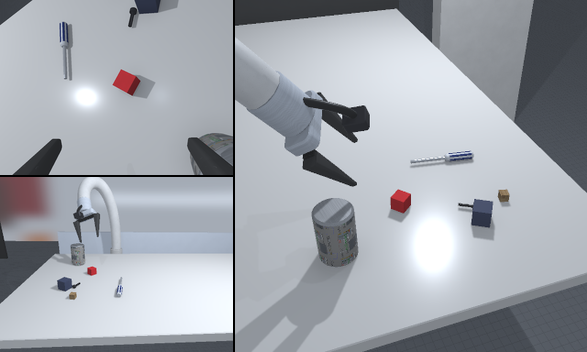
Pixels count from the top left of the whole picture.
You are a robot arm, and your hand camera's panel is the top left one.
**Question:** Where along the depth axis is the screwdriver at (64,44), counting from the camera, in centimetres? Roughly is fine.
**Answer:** About 34 cm

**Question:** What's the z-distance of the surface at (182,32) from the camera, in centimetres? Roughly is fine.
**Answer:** About 25 cm

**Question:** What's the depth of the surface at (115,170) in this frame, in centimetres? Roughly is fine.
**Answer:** About 25 cm

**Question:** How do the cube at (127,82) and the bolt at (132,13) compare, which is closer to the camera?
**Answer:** The cube

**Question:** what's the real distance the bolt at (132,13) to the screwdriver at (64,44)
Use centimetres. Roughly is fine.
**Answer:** About 18 cm

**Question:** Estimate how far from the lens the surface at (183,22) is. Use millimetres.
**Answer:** About 257 mm

